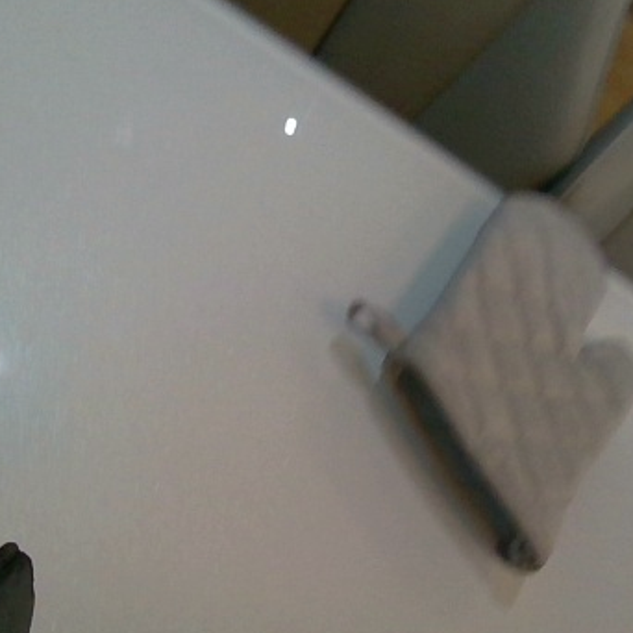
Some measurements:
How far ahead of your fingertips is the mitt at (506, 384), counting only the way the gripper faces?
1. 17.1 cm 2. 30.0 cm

2

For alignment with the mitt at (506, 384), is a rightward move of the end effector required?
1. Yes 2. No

1

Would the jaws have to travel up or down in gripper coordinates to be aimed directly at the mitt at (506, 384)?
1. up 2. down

2

